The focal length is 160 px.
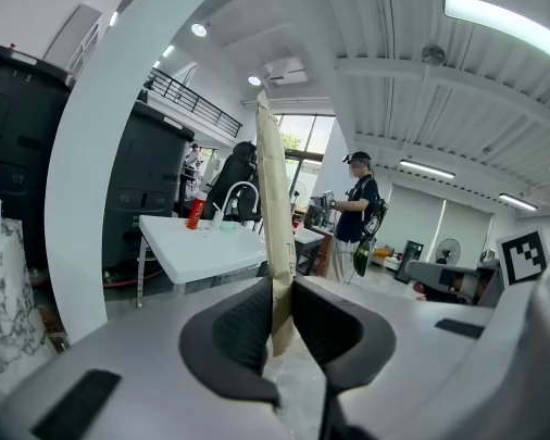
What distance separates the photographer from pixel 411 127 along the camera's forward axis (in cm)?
181.1

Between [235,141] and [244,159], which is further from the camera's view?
[235,141]

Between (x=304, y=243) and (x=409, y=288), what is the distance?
11.970 feet

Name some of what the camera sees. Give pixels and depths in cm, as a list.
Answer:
- toothbrush box [274,214]: 10.5 cm

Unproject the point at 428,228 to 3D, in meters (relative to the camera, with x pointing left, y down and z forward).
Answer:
(-4.283, 0.374, 3.579)

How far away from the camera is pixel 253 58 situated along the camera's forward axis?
12.775 feet

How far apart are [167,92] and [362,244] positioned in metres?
6.431

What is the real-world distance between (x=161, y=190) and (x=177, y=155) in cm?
23.4

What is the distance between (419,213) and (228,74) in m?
7.890

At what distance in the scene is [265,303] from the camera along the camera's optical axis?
0.321 ft

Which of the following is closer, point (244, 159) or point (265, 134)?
point (265, 134)

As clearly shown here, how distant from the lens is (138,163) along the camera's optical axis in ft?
2.182

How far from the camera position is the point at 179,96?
4058 millimetres

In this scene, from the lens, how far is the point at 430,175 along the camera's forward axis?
3.203 m

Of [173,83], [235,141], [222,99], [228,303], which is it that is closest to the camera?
[228,303]

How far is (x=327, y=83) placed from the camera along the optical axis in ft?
5.054

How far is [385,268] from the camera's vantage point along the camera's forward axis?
404.7cm

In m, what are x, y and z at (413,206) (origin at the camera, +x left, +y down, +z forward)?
(-3.912, -0.266, 3.783)
